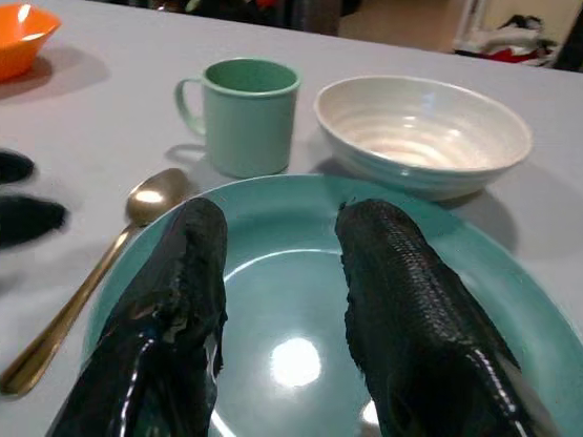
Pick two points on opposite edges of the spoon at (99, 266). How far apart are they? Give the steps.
Actual span ≈ 18.2 cm
Opposite edges: (0, 391), (178, 169)
Apparent span = √((178 - 0)² + (391 - 169)²) = 285 px
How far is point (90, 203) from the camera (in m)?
0.320
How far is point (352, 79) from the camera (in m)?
0.369
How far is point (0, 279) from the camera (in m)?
0.259
